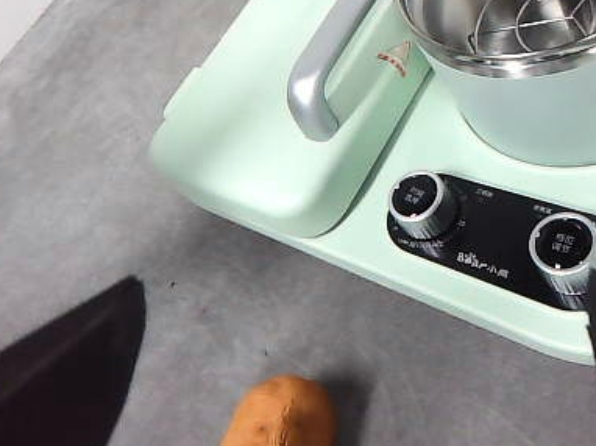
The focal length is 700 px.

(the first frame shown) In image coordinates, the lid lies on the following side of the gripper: right.
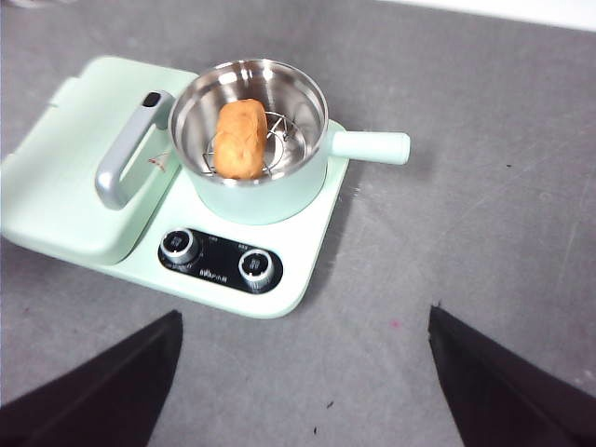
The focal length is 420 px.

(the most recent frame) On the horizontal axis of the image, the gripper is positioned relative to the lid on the right.
